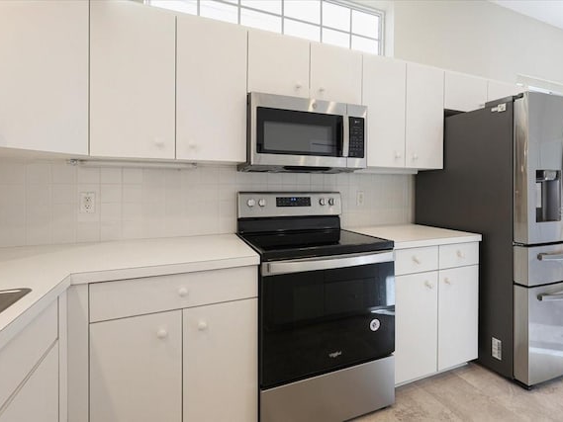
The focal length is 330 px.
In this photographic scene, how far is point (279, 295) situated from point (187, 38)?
1327mm

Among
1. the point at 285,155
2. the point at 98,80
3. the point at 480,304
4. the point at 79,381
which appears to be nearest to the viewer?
the point at 79,381

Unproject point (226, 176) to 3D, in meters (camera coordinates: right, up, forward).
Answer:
(-0.34, 0.22, 2.07)

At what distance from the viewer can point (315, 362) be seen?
5.16 feet

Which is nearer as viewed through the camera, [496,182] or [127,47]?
[127,47]

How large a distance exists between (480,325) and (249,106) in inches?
80.0

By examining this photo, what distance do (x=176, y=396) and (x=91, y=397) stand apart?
0.31m

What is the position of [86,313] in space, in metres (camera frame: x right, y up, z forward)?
(-0.71, -0.38, 1.23)

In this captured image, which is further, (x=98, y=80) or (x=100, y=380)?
(x=98, y=80)

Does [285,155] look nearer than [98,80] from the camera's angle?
No

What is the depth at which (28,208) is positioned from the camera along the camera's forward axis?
1682 millimetres

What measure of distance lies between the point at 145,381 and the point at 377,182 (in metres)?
2.00

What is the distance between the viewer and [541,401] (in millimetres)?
1810

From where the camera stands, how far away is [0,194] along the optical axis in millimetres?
1633

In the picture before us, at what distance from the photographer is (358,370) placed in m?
1.67

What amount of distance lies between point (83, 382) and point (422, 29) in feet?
10.8

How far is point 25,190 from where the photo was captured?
1674 millimetres

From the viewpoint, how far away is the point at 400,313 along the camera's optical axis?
1.87 metres

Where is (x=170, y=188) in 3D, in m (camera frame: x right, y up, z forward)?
(-0.65, 0.13, 1.95)

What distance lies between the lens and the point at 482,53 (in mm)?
3074

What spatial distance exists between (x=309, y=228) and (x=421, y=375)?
1115 mm

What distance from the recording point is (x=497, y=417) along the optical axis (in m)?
1.69

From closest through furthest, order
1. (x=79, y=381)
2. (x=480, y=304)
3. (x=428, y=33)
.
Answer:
(x=79, y=381)
(x=480, y=304)
(x=428, y=33)
